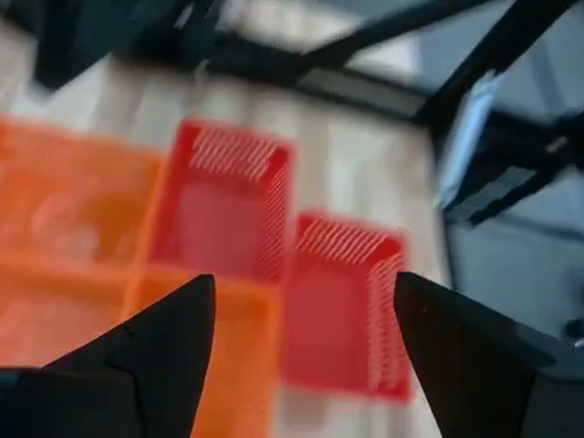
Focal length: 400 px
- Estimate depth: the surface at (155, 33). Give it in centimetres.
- 44.9 cm
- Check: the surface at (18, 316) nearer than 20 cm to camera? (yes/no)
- no
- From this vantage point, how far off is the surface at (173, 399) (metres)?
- 0.072 m
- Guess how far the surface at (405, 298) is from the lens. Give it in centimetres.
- 10.1 cm
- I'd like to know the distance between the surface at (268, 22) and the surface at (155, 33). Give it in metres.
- 0.184 m
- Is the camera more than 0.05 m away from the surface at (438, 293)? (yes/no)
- yes
